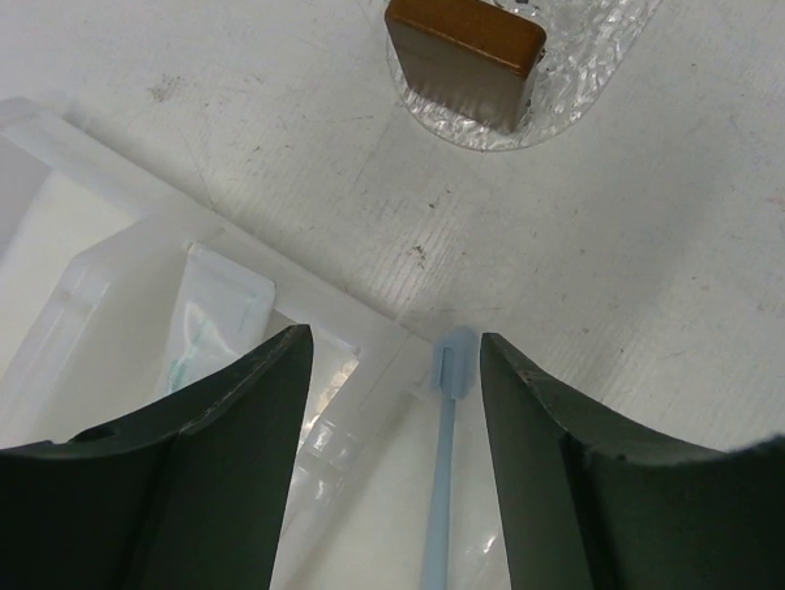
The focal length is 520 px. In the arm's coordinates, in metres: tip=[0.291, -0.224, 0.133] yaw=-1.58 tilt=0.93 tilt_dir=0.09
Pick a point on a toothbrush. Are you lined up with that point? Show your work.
Toothbrush: pixel (453, 377)
Spot straight below the gripper: (433, 324)
Offset right in the image ≈ 0.013 m
Offset up in the image ≈ -0.020 m
Image right, in the arm's axes = (cos(yaw), sin(yaw)) = (cos(-1.58), sin(-1.58)) = (-0.009, -1.000)
Image up, in the arm's axes = (-sin(yaw), cos(yaw)) = (1.000, -0.009)
Move = offset right * image right + offset up * image up = 0.013 * (-0.009, -1.000) + (-0.020) * (1.000, -0.009) = (-0.020, -0.013) m
New position = tip + move = (0.291, -0.224) + (-0.020, -0.013) = (0.271, -0.237) m
Length of the move = sqrt((-0.020)^2 + (-0.013)^2) = 0.024 m
Lined up (within 0.02 m)? 0.024 >= 0.02, so no
